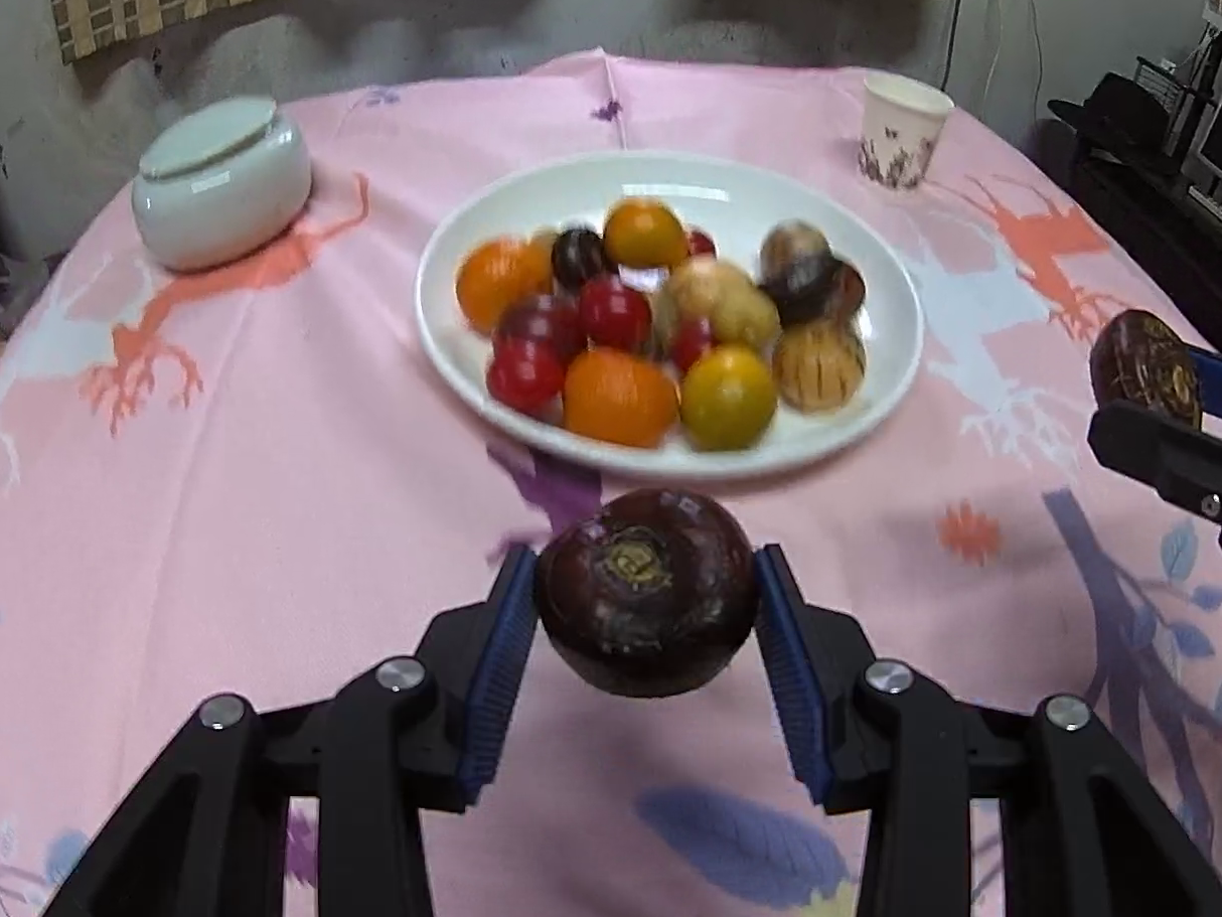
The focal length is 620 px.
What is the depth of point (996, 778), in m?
0.06
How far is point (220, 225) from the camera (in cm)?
31.6
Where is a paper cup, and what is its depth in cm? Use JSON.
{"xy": [907, 113], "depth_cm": 37.6}
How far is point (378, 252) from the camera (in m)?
0.35
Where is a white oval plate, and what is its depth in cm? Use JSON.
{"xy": [734, 199], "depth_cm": 37.8}
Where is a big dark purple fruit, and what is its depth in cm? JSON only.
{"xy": [644, 590], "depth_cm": 10.4}
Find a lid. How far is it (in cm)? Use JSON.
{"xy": [225, 127], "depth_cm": 30.7}
